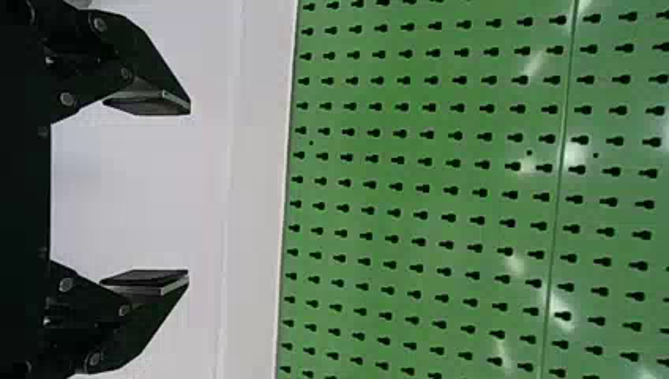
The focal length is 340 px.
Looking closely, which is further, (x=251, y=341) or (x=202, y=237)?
(x=251, y=341)

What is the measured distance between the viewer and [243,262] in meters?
0.562

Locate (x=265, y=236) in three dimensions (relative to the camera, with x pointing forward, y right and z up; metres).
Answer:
(0.638, -0.131, -0.081)

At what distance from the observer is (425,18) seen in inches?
24.78

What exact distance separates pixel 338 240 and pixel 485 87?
39.0 cm

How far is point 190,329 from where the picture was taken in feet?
1.462

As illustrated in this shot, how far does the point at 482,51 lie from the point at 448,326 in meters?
0.499

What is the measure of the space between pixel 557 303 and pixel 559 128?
0.298 m

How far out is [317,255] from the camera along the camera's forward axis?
0.690 meters

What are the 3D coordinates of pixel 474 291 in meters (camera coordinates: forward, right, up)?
(0.609, 0.247, -0.177)

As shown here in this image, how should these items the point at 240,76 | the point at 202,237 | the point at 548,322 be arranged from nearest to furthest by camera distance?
the point at 202,237
the point at 240,76
the point at 548,322

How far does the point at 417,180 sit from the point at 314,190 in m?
0.201

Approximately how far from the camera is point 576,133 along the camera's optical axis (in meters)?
0.565

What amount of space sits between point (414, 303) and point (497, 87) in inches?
16.50

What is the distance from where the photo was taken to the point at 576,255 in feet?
1.868

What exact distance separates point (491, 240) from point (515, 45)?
34.5 cm

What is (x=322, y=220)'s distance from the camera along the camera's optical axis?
683 millimetres

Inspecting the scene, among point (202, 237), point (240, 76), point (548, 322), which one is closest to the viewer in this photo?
point (202, 237)

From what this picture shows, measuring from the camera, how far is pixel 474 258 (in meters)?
0.609

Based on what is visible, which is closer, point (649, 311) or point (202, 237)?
point (202, 237)

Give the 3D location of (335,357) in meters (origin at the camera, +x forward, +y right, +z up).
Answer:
(0.681, -0.002, -0.331)

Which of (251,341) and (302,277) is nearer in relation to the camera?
(251,341)

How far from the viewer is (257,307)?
623 mm
